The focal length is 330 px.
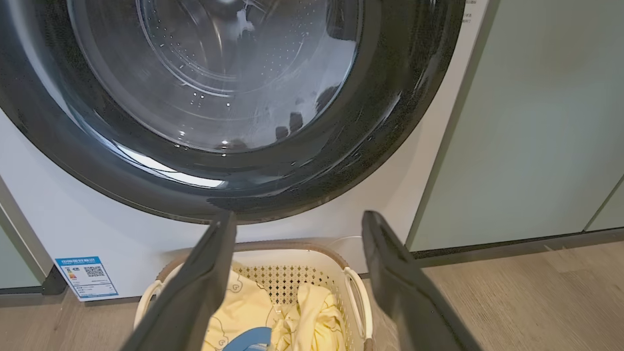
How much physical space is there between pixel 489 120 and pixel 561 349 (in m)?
0.447

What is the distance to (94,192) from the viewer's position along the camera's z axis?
422 mm

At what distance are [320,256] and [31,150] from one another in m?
0.418

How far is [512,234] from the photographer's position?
0.656 meters

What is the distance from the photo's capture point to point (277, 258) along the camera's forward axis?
21.30 inches

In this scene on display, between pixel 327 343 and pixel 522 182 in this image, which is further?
pixel 522 182

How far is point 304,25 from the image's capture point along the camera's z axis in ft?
1.154

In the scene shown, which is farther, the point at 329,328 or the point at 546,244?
the point at 546,244

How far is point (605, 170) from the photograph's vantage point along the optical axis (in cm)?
59.2

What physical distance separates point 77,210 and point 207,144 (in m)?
0.216

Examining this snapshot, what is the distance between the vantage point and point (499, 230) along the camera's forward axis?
2.093 ft

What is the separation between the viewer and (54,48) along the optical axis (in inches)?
12.07

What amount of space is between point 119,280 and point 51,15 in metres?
0.425

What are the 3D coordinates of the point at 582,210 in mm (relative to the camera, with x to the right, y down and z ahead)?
(540, 70, 657)

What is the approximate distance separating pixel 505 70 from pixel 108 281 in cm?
68.3

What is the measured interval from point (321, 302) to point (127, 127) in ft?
1.183

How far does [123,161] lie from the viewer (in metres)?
0.373

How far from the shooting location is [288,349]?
49.3cm

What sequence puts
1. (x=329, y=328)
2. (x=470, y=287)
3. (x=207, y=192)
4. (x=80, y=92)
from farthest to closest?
(x=470, y=287)
(x=329, y=328)
(x=207, y=192)
(x=80, y=92)

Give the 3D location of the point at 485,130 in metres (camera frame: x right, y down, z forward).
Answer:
(0.247, -0.065, 0.473)

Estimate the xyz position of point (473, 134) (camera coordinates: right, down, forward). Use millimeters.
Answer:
(230, -58, 474)

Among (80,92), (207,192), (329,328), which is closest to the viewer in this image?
(80,92)
